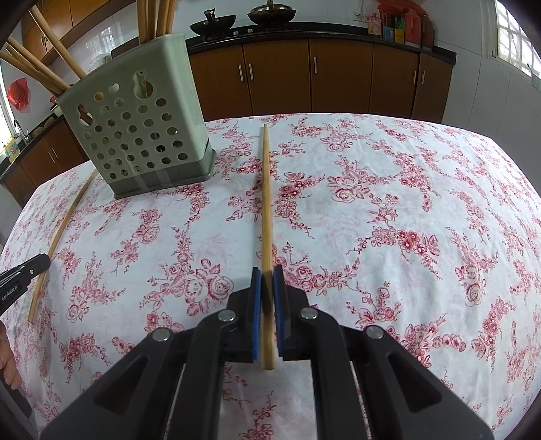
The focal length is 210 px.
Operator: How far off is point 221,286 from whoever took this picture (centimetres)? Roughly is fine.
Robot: 13 centimetres
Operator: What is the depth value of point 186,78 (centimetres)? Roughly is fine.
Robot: 14 centimetres
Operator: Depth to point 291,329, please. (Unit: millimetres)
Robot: 74 millimetres
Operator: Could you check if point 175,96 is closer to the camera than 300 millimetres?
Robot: yes
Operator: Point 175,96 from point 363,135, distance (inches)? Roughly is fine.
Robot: 9 inches
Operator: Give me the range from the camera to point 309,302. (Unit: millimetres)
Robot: 118 millimetres
